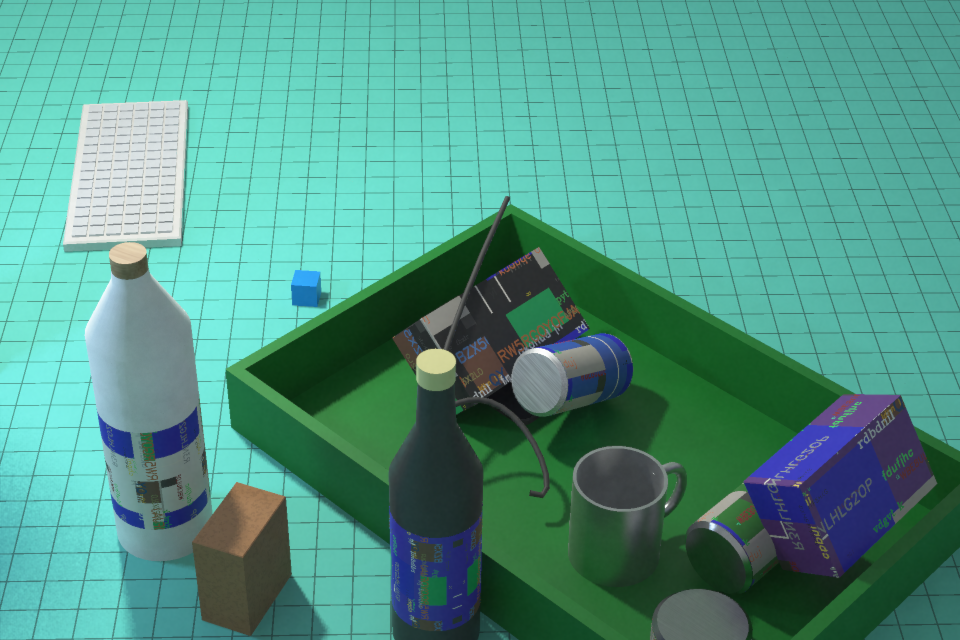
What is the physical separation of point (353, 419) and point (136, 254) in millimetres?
377

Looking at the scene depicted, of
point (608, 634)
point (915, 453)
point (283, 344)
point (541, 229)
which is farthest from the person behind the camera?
point (541, 229)

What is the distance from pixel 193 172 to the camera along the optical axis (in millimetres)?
2033

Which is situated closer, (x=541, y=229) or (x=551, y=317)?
(x=551, y=317)

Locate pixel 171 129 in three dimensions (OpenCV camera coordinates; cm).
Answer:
(-37.7, -23.3, 207.6)

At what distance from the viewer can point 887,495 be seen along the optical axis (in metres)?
1.474

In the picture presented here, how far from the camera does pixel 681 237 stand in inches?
76.48

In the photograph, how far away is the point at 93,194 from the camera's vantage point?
1.968 metres

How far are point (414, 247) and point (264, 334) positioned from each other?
222 mm

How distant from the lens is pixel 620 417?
1.691 m

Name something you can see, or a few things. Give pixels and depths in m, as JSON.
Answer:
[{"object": "box", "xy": [242, 558], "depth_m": 1.404}, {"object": "bottle", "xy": [148, 411], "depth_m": 1.422}]

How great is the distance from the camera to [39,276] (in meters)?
1.865

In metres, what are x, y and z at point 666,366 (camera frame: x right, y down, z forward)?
(0.193, 0.048, 1.755)

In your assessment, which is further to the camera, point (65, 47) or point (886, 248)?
point (65, 47)

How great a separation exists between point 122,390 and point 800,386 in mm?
651

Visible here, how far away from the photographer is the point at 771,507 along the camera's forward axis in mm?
1456

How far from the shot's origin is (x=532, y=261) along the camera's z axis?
171.5 centimetres

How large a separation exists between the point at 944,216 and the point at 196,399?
96.3cm
